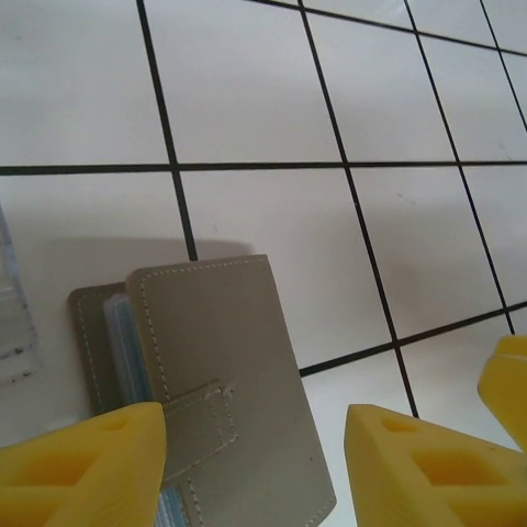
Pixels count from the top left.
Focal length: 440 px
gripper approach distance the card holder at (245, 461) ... 3.0 cm
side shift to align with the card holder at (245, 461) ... left: 0.3 cm
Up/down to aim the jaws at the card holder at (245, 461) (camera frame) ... down
